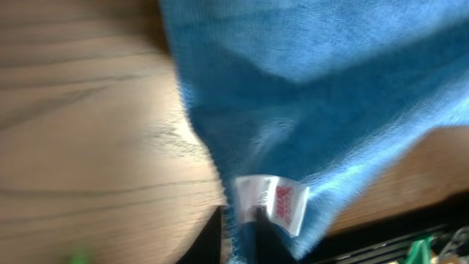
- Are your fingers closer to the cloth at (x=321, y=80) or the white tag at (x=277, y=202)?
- Looks like the white tag.
